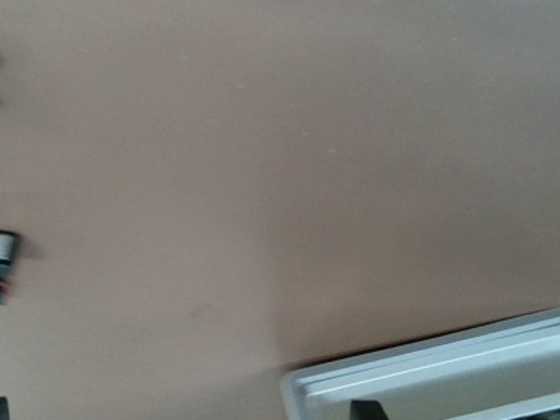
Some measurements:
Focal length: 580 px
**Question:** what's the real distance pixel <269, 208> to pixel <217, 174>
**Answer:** Approximately 5.1 centimeters

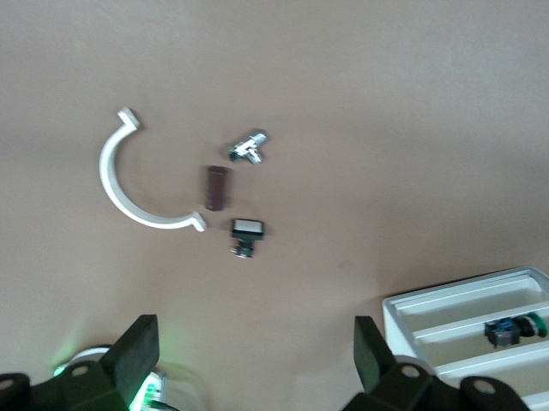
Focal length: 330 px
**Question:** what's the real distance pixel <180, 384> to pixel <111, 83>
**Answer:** Approximately 57.3 centimeters

